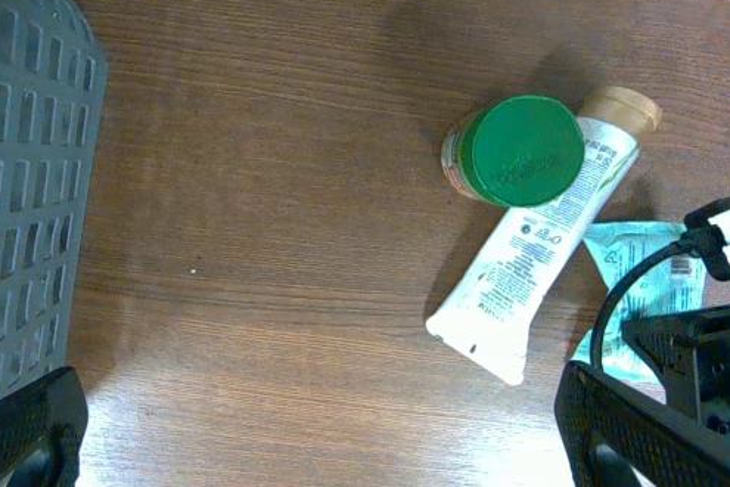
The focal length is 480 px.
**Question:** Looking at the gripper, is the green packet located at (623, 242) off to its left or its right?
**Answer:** right

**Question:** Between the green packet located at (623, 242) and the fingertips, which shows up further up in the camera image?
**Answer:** the green packet located at (623, 242)

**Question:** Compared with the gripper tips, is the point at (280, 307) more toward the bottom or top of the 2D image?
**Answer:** top

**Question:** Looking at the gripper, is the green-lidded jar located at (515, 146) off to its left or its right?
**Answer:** right

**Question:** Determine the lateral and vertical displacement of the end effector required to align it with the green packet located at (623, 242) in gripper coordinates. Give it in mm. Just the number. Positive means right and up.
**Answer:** [213, -91]

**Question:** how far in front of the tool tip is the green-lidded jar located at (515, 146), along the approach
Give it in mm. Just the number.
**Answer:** 197

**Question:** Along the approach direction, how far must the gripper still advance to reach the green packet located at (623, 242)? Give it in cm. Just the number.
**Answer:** 22.9

